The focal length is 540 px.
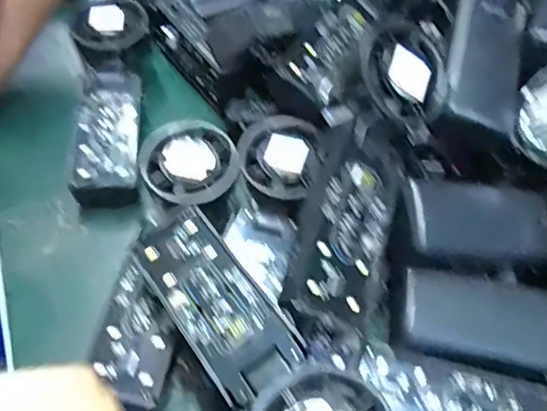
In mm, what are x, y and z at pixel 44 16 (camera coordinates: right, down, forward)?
(-180, -148, 426)

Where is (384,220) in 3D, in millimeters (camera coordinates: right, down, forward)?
(60, 8, 295)

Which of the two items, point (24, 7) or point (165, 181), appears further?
point (24, 7)

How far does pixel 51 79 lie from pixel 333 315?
0.354 metres

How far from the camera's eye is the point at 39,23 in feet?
1.388

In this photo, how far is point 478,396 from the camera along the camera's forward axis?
279mm

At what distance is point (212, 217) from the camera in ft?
1.077

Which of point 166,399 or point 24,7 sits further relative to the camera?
point 24,7

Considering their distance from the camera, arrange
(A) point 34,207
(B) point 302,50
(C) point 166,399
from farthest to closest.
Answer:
(A) point 34,207 > (B) point 302,50 > (C) point 166,399

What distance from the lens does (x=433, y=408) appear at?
0.278 metres

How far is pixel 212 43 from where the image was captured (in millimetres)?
365

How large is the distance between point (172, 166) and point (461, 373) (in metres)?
0.202

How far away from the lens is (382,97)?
0.299 metres

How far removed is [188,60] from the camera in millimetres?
454

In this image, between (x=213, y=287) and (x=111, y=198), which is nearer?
(x=213, y=287)

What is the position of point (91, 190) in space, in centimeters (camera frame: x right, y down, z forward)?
(-12.2, -1.0, 36.4)

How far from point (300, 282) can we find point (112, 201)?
170 millimetres

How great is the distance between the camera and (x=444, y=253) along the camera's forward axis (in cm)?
29.0

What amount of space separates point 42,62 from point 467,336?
414 millimetres

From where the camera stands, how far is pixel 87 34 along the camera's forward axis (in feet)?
1.378

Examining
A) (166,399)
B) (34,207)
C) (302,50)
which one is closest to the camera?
(166,399)

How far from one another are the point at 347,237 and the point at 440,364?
0.277 ft

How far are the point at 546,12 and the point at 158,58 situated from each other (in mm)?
306
